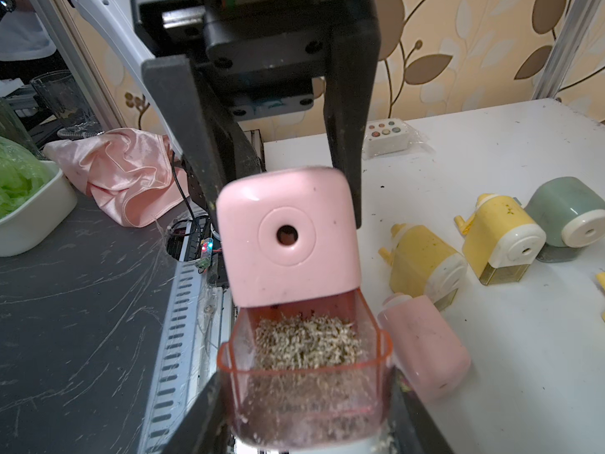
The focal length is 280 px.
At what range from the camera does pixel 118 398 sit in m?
0.28

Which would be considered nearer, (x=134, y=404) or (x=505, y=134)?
(x=134, y=404)

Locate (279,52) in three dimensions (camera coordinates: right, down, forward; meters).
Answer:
(-0.009, -0.064, 0.112)

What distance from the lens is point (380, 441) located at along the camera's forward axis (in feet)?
0.78

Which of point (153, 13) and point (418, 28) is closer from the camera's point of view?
point (153, 13)

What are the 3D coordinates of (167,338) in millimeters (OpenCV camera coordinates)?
(-156, 120, 325)

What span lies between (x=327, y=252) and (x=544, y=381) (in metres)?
0.30

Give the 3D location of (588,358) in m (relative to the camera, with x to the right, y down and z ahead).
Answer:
(0.282, 0.121, 0.270)

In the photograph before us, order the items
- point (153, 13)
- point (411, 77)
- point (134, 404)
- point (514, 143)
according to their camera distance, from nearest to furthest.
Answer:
point (153, 13) → point (134, 404) → point (514, 143) → point (411, 77)

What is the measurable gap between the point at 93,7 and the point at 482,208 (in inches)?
18.75

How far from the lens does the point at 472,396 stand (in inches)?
10.16

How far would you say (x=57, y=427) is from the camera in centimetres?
27.2

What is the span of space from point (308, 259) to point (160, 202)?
0.46 m

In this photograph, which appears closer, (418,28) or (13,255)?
(13,255)

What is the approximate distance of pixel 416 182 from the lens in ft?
1.58

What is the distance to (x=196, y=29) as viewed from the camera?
0.360 feet

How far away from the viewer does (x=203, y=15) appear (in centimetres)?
10.6

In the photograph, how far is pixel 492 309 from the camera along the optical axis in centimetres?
31.4

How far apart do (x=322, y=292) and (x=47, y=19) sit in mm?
668

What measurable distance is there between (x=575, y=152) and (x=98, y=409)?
79.2cm

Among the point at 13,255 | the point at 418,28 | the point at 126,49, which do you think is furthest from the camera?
the point at 418,28

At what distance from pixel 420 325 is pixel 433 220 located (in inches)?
8.99

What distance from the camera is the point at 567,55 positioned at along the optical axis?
0.61 m
